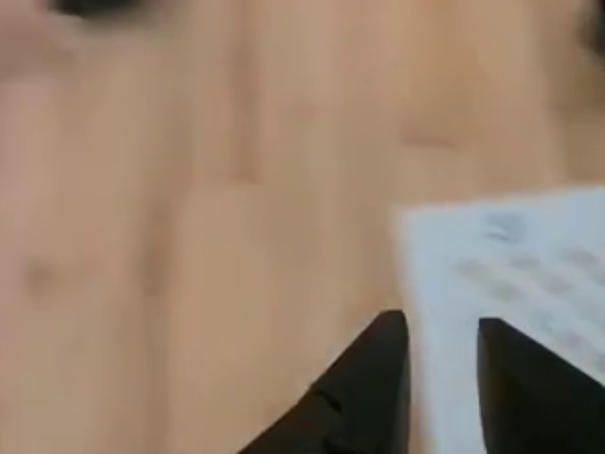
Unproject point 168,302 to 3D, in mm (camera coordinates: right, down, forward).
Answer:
(-71, 41, 352)

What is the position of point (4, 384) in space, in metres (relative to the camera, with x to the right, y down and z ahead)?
(-0.155, 0.083, 0.350)

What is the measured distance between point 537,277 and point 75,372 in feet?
0.862

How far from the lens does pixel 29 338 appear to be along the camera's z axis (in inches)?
14.05

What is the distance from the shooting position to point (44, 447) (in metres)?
0.334

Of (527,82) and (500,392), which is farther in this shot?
(527,82)

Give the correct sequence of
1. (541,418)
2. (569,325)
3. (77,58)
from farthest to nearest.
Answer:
1. (77,58)
2. (569,325)
3. (541,418)

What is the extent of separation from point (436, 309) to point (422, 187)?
18.7 cm

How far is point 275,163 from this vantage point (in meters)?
0.372

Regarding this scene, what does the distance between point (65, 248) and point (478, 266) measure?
26.9cm

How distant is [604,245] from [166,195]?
0.263 meters

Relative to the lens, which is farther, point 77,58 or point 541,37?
point 77,58

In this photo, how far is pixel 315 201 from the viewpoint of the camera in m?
0.359

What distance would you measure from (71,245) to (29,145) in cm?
7.4

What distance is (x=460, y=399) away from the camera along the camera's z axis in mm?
164

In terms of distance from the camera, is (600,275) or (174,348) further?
(174,348)

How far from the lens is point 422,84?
375mm

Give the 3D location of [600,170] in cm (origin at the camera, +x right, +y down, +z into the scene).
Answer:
(17.2, -3.3, 33.7)

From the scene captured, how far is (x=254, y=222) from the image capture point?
1.182ft

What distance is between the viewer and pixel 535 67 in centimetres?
36.8

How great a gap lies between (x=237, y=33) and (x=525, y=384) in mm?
370

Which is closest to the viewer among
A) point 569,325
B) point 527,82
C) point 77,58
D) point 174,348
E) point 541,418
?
point 541,418

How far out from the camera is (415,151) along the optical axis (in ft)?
1.182
